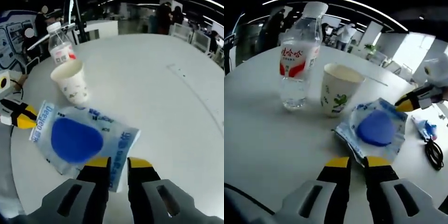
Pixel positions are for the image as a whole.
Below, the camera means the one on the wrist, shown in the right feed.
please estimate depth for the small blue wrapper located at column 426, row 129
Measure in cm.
The camera is 25.0cm from the small blue wrapper located at column 426, row 129.

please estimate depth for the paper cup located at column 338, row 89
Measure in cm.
The camera is 14.0cm from the paper cup located at column 338, row 89.

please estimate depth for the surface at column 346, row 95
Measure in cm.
The camera is 15.0cm from the surface at column 346, row 95.

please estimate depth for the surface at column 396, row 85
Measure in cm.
The camera is 54.7cm from the surface at column 396, row 85.

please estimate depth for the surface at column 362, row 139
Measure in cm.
The camera is 15.7cm from the surface at column 362, row 139.

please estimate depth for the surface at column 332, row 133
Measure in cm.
The camera is 15.9cm from the surface at column 332, row 133.

